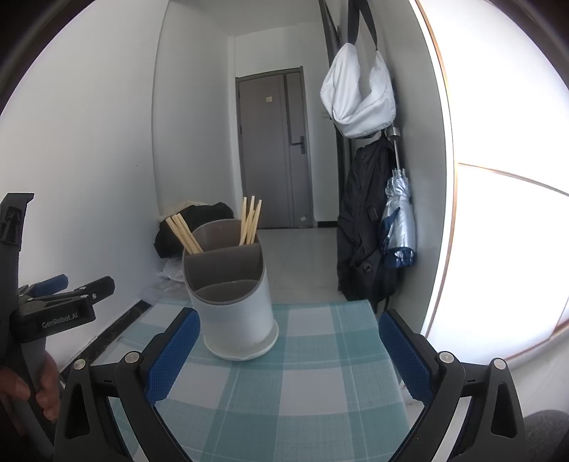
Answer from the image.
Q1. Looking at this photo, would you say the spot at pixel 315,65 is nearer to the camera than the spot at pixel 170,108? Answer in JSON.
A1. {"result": false}

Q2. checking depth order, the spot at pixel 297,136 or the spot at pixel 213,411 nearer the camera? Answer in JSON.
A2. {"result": "spot at pixel 213,411"}

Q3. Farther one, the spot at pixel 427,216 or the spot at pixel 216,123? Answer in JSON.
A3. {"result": "spot at pixel 216,123"}

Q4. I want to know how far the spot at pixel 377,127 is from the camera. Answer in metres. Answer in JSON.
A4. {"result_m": 0.43}

